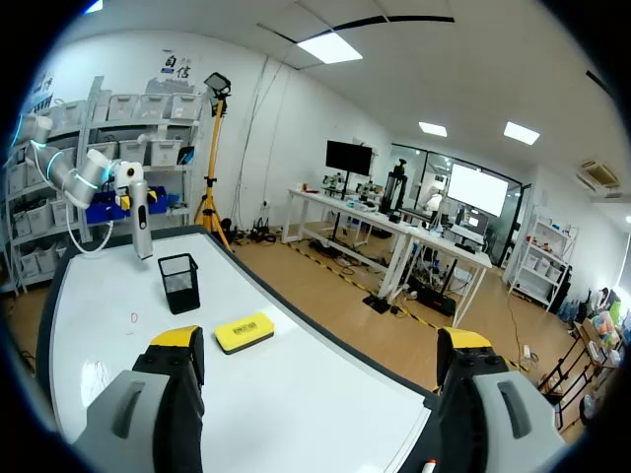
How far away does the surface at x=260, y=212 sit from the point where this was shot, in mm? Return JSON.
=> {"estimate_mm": 2987}
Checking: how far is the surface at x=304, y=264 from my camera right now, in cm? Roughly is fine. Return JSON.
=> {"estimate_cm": 236}
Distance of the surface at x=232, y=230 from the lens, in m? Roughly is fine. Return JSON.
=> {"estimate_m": 2.67}
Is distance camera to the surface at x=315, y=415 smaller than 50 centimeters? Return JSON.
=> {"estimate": true}
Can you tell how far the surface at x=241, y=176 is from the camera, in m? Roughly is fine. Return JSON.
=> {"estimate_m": 2.52}
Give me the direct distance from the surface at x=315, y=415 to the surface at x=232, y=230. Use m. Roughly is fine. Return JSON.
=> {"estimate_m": 2.75}
